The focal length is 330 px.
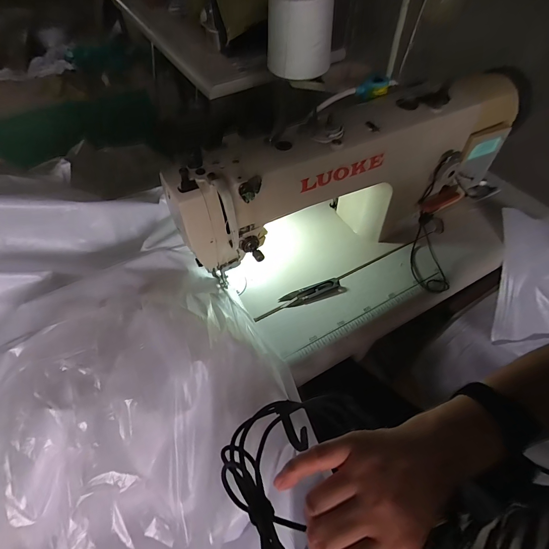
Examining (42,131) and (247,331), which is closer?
(247,331)

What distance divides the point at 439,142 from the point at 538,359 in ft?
1.100

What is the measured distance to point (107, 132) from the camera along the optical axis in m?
2.320

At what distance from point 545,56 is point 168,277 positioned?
86.7cm

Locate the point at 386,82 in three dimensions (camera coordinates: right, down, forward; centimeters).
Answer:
(16.6, -28.5, 48.4)

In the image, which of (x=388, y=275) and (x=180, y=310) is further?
(x=388, y=275)

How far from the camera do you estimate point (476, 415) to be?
28.1cm

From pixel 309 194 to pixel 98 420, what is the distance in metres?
0.348

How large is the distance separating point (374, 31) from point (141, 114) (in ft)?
7.002

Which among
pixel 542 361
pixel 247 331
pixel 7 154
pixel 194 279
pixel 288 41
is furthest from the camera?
pixel 7 154

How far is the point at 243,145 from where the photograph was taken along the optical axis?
1.321ft

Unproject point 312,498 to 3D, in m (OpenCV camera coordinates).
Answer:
(0.026, 0.151, 0.221)

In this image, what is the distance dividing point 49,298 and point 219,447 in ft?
0.899

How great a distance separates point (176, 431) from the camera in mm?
341

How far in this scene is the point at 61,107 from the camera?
2.220 m

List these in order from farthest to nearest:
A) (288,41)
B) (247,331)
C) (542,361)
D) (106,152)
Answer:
(106,152) > (288,41) > (247,331) > (542,361)

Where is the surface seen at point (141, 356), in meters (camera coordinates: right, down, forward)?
(-0.145, 0.090, 0.356)

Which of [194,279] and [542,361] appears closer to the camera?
[542,361]

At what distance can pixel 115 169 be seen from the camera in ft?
4.991

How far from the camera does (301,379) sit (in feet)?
1.523

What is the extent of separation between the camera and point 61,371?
32.8 centimetres

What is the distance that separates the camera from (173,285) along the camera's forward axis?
1.507 ft

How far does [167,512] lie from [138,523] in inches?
1.04
